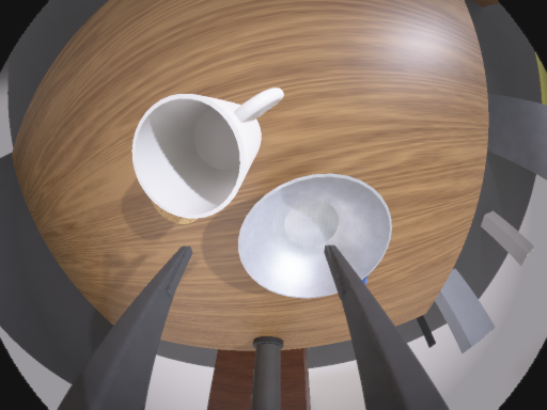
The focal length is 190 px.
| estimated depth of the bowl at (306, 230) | 10 inches |
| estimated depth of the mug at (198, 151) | 8 inches |
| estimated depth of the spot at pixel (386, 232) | 8 inches |
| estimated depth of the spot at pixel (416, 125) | 7 inches |
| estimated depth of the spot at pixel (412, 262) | 12 inches |
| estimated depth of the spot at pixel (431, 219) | 10 inches |
